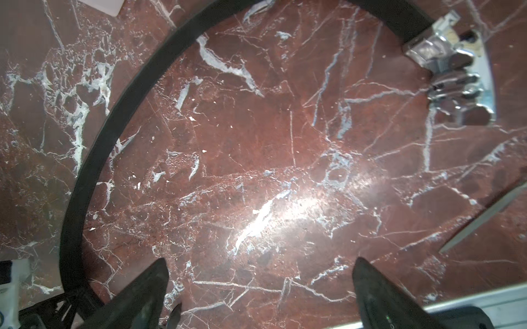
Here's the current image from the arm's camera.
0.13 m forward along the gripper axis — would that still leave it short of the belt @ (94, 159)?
yes

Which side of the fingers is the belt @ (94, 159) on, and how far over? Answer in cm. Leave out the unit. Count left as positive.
+24.6

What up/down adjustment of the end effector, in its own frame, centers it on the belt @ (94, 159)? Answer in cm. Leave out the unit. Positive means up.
-3.2

